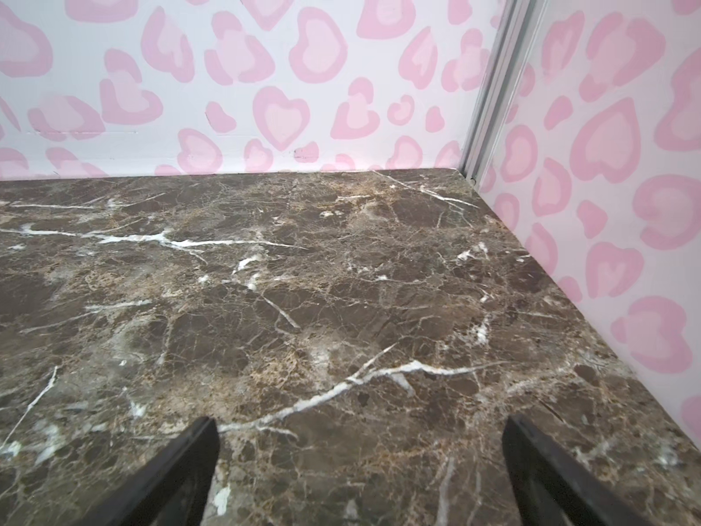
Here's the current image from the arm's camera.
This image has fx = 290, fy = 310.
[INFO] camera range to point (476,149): 451 mm.
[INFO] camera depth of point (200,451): 86 mm.
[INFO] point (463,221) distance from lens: 349 mm.
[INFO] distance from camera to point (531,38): 360 mm.
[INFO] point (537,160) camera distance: 368 mm.
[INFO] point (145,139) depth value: 392 mm.
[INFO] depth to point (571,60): 315 mm.
